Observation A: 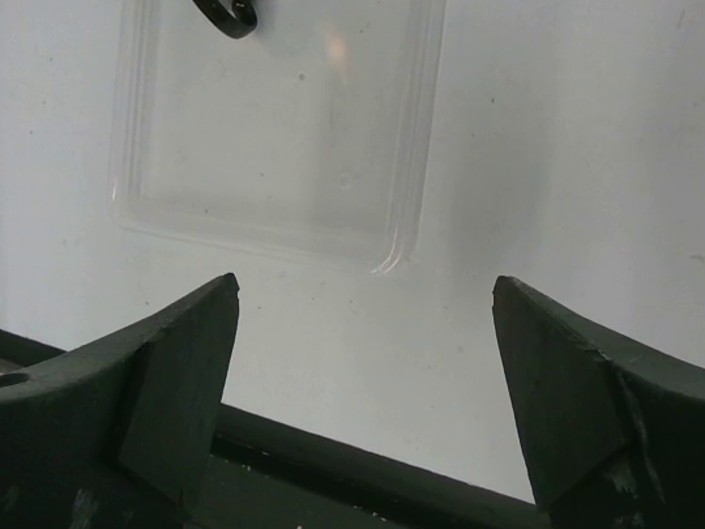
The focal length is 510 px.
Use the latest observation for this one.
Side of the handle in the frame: left.
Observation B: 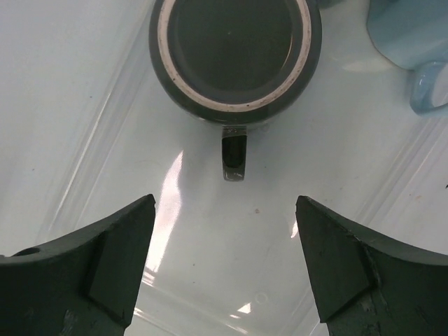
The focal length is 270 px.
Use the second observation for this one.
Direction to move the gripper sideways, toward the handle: right.
